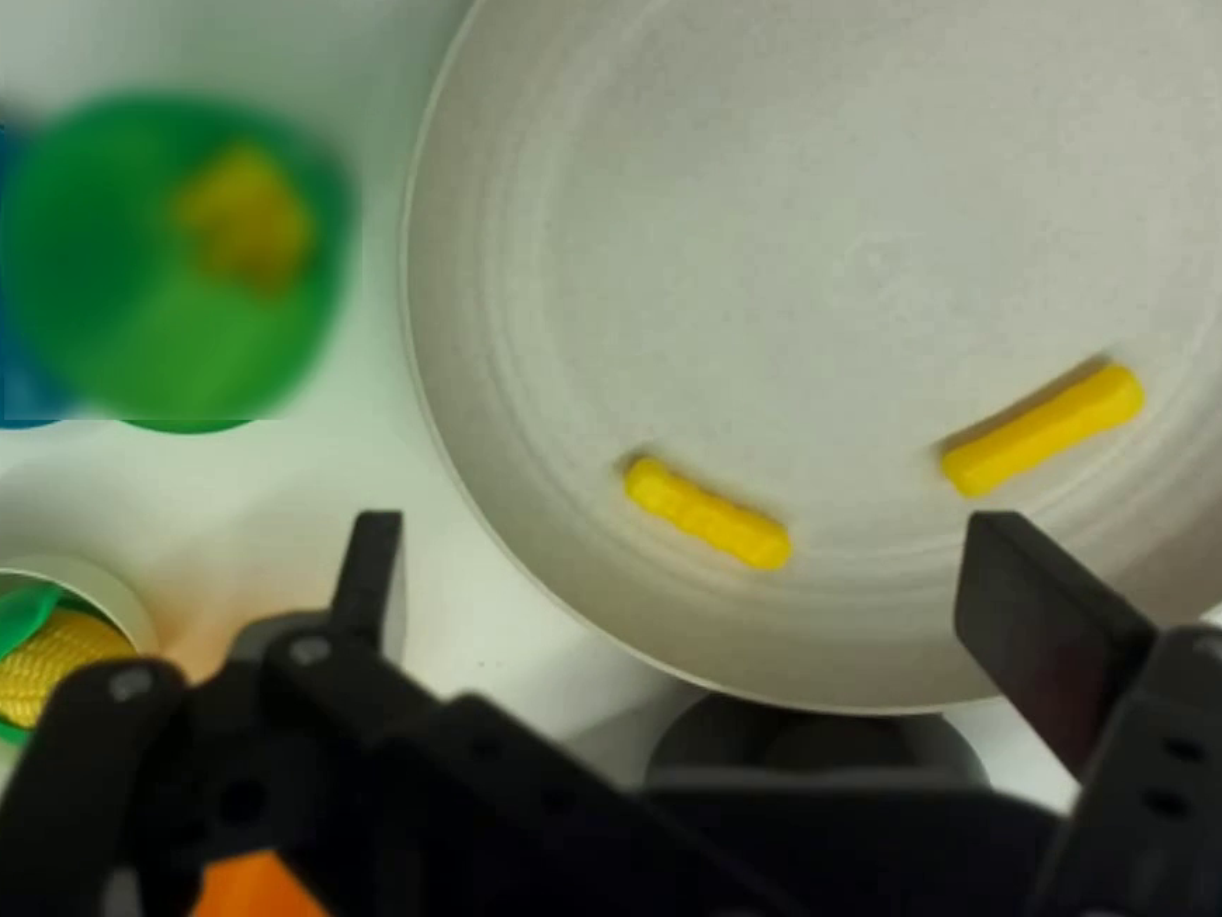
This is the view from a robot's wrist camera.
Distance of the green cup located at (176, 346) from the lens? 26.3 cm
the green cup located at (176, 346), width 7.6 cm
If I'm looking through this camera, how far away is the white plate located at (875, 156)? 26.9 cm
